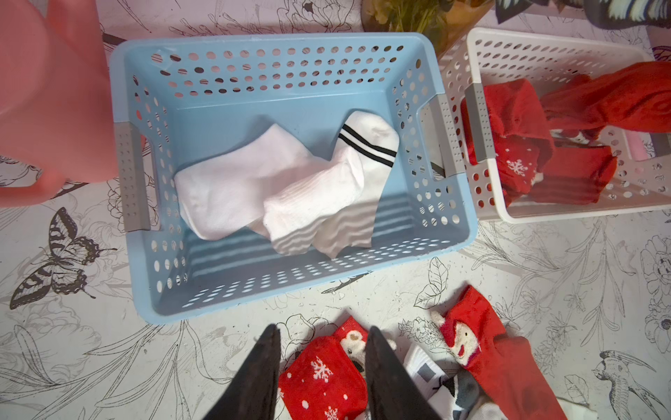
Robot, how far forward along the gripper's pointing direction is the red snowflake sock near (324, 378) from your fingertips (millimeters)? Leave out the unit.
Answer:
76
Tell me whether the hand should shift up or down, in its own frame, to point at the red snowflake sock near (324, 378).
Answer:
down
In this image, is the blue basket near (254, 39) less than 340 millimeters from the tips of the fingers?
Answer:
yes
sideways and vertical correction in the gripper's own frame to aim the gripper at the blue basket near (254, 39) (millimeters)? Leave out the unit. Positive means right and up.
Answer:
-62, 117
